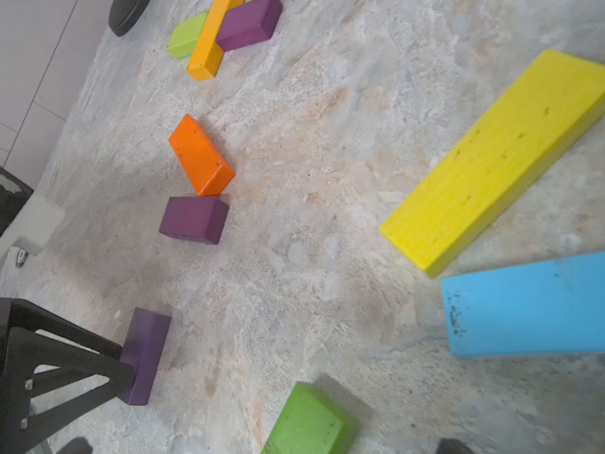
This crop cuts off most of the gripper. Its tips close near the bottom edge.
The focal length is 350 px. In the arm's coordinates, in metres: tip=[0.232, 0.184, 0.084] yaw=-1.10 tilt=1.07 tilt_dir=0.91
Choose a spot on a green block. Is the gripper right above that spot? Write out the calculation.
Green block: pixel (311, 437)
Where the gripper would land: (374, 448)
Error right in the picture: about -0.023 m
Error up in the picture: about 0.004 m
Picture right, in the arm's axes = (cos(yaw), sin(yaw)) = (cos(-1.10), sin(-1.10)) = (0.454, -0.891)
Picture up, in the arm's axes = (-sin(yaw), cos(yaw)) = (0.891, 0.454)
Move = error right * picture right + error up * picture up = -0.023 * (0.454, -0.891) + 0.004 * (0.891, 0.454) = (-0.007, 0.022) m
Goal = tip + move = (0.232, 0.184) + (-0.007, 0.022) = (0.225, 0.206) m
Distance to move = sqrt((-0.007)^2 + 0.022^2) = 0.023 m
Lined up (within 0.02 m)? 0.023 >= 0.02, so no
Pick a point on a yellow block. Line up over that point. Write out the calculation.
Yellow block: pixel (566, 89)
Where the gripper would land: (374, 448)
Error right in the picture: about 0.098 m
Error up in the picture: about 0.113 m
Picture right, in the arm's axes = (cos(yaw), sin(yaw)) = (cos(-1.10), sin(-1.10)) = (0.454, -0.891)
Picture up, in the arm's axes = (-sin(yaw), cos(yaw)) = (0.891, 0.454)
Move = error right * picture right + error up * picture up = 0.098 * (0.454, -0.891) + 0.113 * (0.891, 0.454) = (0.145, -0.036) m
Goal = tip + move = (0.232, 0.184) + (0.145, -0.036) = (0.377, 0.148) m
Distance to move = sqrt(0.145^2 + (-0.036)^2) = 0.149 m
Lined up before the move (within 0.02 m)? 0.149 >= 0.02, so no
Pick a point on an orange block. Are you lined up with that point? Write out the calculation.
Orange block: pixel (207, 167)
Where the gripper would land: (374, 448)
Error right in the picture: about -0.099 m
Error up in the picture: about 0.175 m
Picture right, in the arm's axes = (cos(yaw), sin(yaw)) = (cos(-1.10), sin(-1.10)) = (0.454, -0.891)
Picture up, in the arm's axes = (-sin(yaw), cos(yaw)) = (0.891, 0.454)
Move = error right * picture right + error up * picture up = -0.099 * (0.454, -0.891) + 0.175 * (0.891, 0.454) = (0.111, 0.168) m
Goal = tip + move = (0.232, 0.184) + (0.111, 0.168) = (0.343, 0.352) m
Distance to move = sqrt(0.111^2 + 0.168^2) = 0.201 m
Lined up (within 0.02 m)? 0.201 >= 0.02, so no
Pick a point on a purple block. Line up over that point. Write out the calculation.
Purple block: pixel (252, 18)
Where the gripper would land: (374, 448)
Error right in the picture: about -0.052 m
Error up in the picture: about 0.290 m
Picture right, in the arm's axes = (cos(yaw), sin(yaw)) = (cos(-1.10), sin(-1.10)) = (0.454, -0.891)
Picture up, in the arm's axes = (-sin(yaw), cos(yaw)) = (0.891, 0.454)
Move = error right * picture right + error up * picture up = -0.052 * (0.454, -0.891) + 0.290 * (0.891, 0.454) = (0.235, 0.178) m
Goal = tip + move = (0.232, 0.184) + (0.235, 0.178) = (0.467, 0.362) m
Distance to move = sqrt(0.235^2 + 0.178^2) = 0.295 m
Lined up before the move (within 0.02 m)? 0.295 >= 0.02, so no
